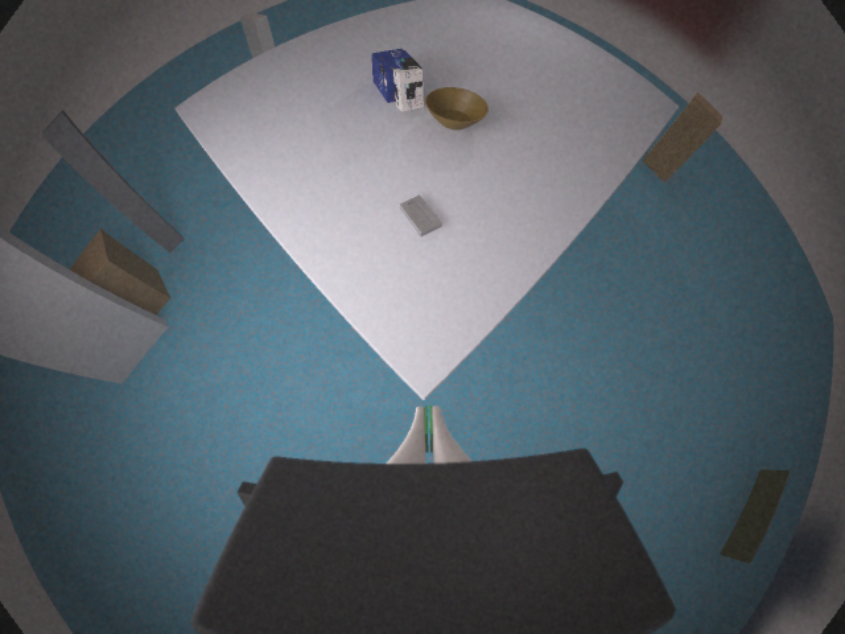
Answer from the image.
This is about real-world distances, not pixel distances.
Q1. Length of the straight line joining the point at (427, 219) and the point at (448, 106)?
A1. 11.7 inches.

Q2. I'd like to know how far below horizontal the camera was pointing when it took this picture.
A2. 74 degrees.

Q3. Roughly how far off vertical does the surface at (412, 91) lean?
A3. 13 degrees.

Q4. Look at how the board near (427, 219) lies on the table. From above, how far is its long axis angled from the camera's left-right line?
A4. 57 degrees.

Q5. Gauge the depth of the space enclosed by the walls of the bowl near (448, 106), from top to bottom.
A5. 1.6 inches.

